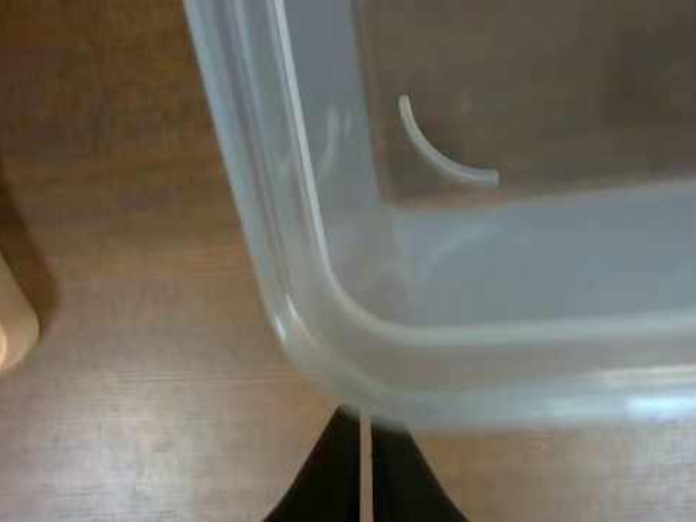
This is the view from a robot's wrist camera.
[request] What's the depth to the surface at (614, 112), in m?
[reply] 0.140
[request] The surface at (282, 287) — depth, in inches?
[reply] 6.5
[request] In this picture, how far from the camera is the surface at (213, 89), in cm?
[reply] 15.0
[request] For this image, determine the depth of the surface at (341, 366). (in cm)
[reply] 17.0
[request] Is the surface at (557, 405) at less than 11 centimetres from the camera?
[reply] No
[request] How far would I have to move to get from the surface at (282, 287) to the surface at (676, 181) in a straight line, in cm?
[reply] 13.3
